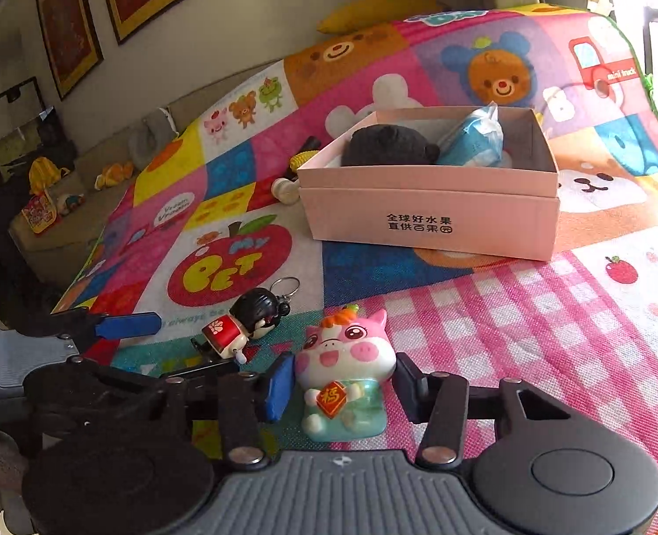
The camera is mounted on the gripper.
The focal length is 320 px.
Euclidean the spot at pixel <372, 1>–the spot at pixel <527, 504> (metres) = 1.152
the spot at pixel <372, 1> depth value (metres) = 0.775
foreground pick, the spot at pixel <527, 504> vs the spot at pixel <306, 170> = spot at pixel <527, 504>
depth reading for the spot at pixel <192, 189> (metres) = 0.527
